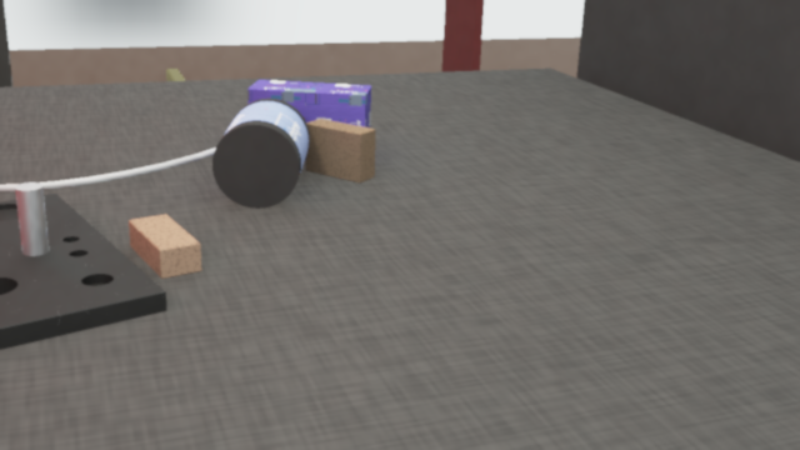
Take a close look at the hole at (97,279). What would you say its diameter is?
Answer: 0.019 metres
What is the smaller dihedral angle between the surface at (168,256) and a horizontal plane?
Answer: 90 degrees
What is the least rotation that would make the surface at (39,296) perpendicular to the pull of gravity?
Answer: 0 degrees
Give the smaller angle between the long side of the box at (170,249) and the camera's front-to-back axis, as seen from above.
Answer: 33 degrees
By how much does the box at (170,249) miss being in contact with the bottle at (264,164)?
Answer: 0.078 metres
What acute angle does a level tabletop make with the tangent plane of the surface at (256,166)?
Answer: 90 degrees
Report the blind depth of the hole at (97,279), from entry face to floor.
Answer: 0.006 metres
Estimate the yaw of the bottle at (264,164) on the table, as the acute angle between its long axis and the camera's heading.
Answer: 1 degree
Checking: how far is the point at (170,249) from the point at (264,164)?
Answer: 0.147 metres
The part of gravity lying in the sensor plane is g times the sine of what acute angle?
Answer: 70 degrees
